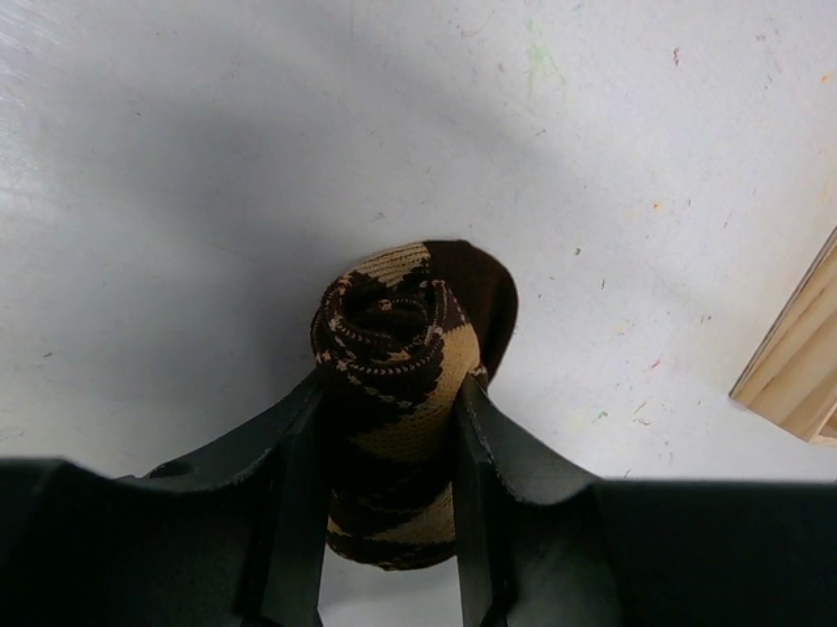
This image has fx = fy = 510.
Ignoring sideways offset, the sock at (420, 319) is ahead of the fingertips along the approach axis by 0.6 cm.
